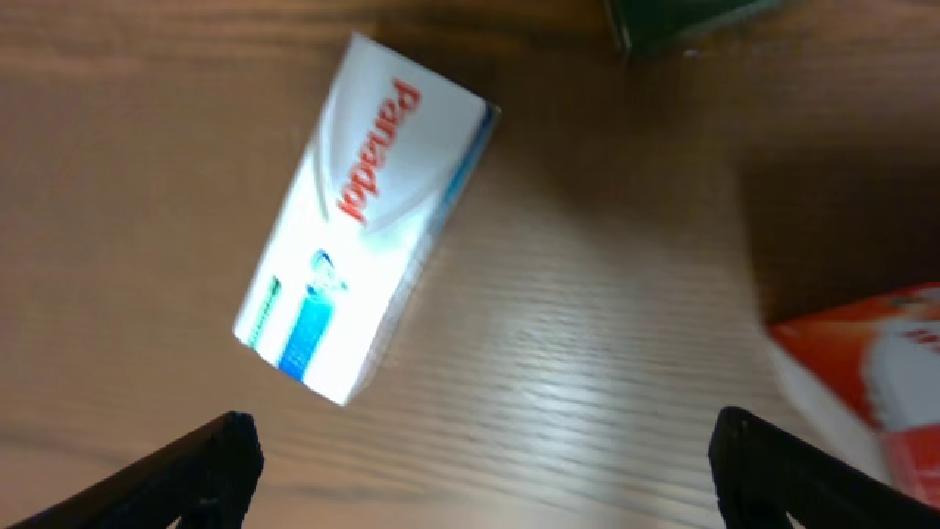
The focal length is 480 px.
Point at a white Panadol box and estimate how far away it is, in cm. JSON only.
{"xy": [403, 131], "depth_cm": 15.5}
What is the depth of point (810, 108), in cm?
15.0
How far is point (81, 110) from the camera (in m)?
0.21
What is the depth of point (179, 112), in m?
0.20
